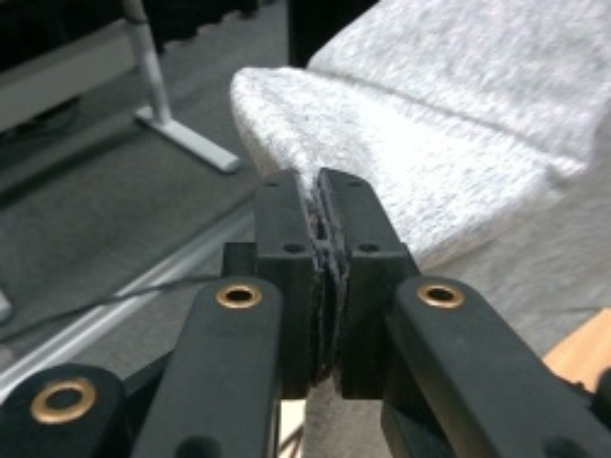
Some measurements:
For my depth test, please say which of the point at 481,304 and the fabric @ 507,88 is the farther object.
fabric @ 507,88

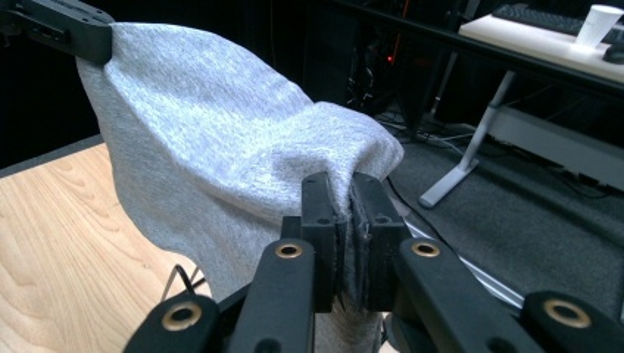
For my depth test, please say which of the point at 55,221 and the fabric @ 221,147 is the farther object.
point at 55,221

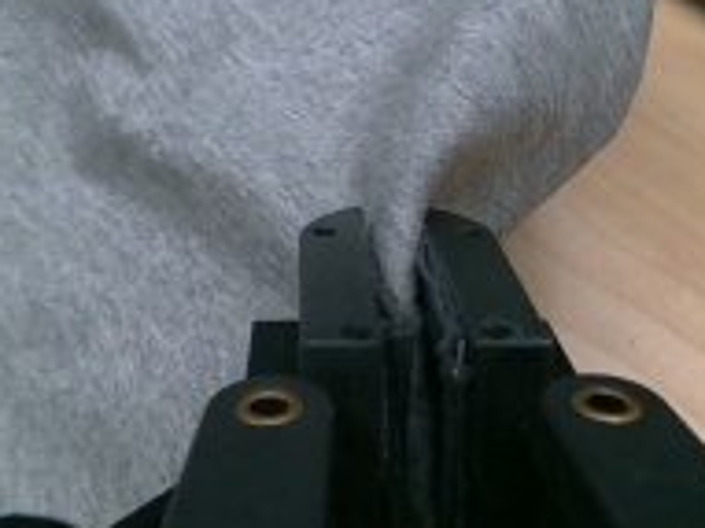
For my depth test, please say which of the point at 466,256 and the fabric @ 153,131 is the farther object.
fabric @ 153,131

